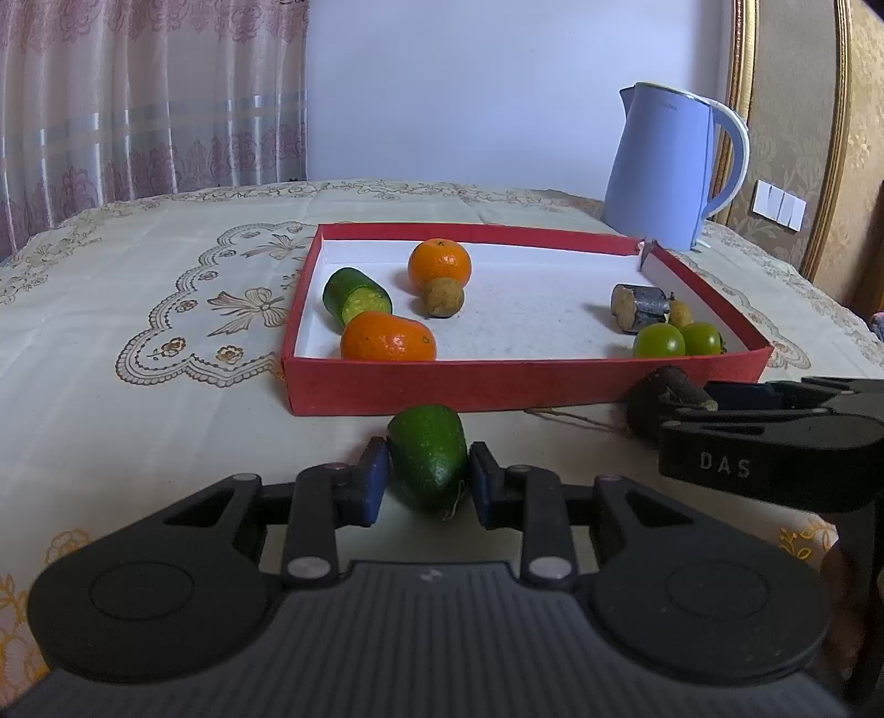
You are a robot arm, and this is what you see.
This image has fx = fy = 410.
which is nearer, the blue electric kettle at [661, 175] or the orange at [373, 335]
The orange, by the look of it.
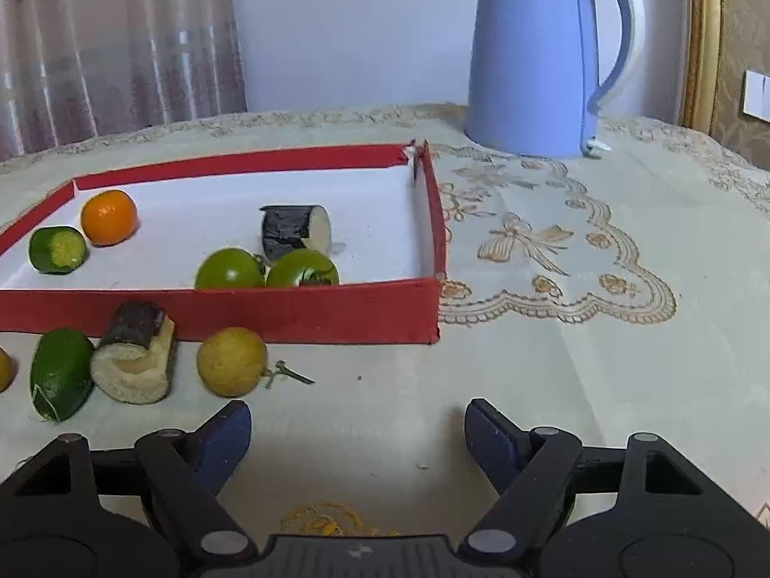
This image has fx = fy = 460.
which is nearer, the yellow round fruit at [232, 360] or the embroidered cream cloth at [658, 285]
The yellow round fruit, by the look of it.
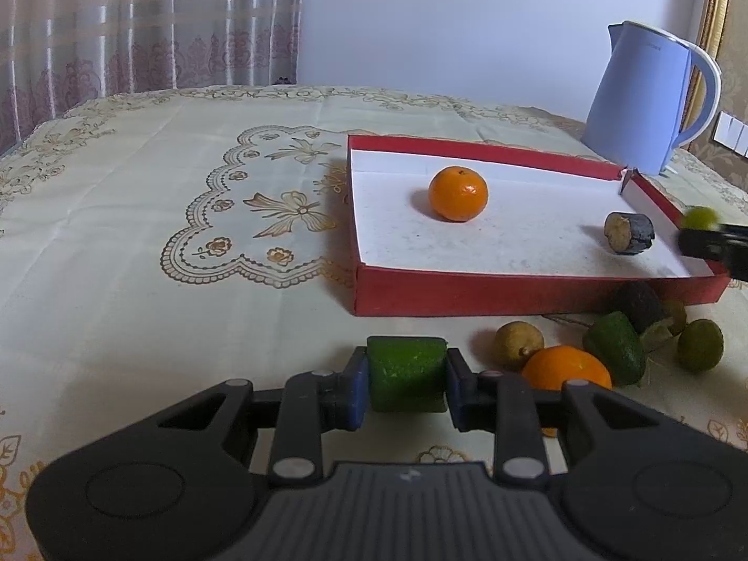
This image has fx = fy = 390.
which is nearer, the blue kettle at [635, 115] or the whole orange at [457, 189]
The whole orange, by the look of it.
